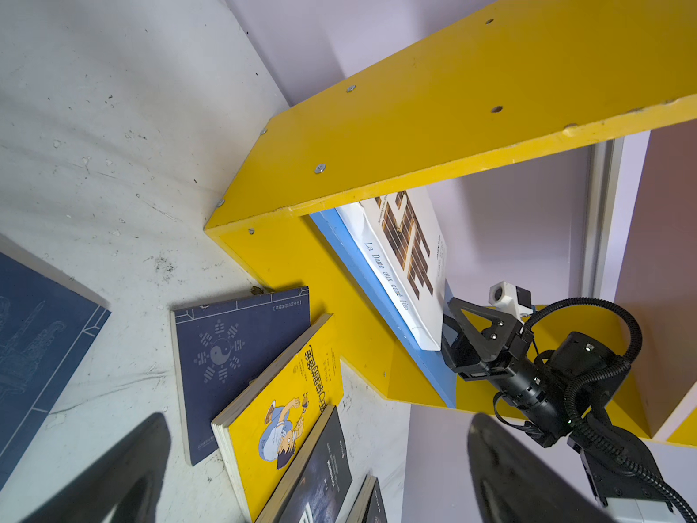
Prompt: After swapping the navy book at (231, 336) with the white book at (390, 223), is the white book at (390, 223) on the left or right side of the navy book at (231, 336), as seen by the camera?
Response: left

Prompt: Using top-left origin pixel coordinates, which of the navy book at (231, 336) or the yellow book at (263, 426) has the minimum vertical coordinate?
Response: the navy book

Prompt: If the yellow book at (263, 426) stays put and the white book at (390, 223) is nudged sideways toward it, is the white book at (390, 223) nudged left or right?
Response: left

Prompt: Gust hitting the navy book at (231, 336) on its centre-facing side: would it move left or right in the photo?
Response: left

